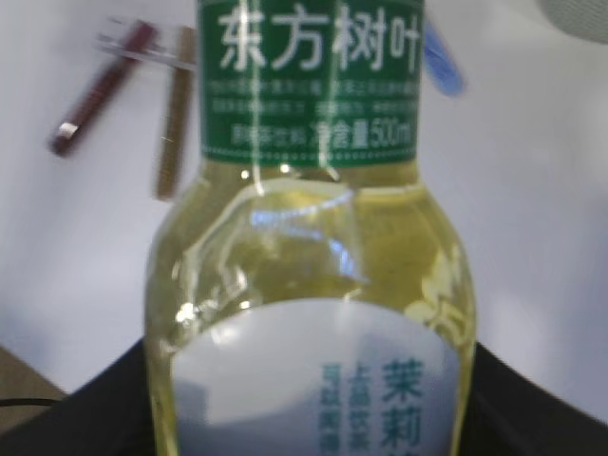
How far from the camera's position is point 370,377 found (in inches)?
2.62

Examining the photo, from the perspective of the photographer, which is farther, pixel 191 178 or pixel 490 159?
pixel 191 178

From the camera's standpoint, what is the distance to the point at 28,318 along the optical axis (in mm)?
380

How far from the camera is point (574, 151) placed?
28.0cm

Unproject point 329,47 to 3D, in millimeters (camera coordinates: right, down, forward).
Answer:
(3, -23, 67)

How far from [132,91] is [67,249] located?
0.14 metres

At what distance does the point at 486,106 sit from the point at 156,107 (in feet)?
0.80

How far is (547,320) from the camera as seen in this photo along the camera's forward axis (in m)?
0.27

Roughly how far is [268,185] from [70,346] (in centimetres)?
35.8

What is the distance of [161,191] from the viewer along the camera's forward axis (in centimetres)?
35.2

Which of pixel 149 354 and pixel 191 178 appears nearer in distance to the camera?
pixel 149 354

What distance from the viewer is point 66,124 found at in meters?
0.39

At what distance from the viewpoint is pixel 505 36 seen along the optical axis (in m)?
0.30

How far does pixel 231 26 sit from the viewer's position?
68 mm

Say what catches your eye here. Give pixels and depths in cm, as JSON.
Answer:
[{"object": "bottle", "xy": [310, 237], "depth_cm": 7.1}]

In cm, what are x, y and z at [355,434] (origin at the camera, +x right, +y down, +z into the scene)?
(0.7, 3.2, 6.7)
